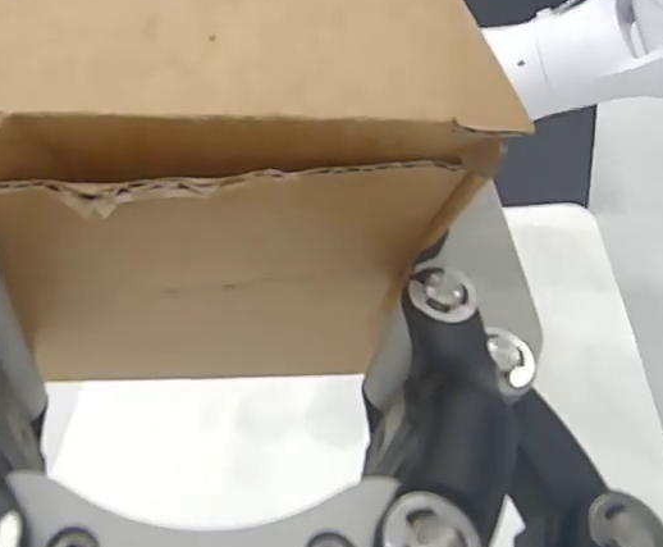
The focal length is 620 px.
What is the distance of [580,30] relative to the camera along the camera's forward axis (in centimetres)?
50.1

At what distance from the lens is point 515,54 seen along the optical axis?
20.50 inches

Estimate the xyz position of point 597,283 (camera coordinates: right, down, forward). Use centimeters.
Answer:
(27.4, 0.7, 71.7)

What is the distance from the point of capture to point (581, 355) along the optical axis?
0.68 m

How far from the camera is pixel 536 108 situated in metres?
0.54

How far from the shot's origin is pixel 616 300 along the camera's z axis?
0.70 metres

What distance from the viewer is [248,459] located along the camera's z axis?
669mm

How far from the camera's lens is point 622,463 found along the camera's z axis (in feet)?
2.01

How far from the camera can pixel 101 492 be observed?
2.180 feet

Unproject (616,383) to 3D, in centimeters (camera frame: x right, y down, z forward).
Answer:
(25.9, 9.7, 65.4)

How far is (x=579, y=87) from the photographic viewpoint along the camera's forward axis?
20.25 inches
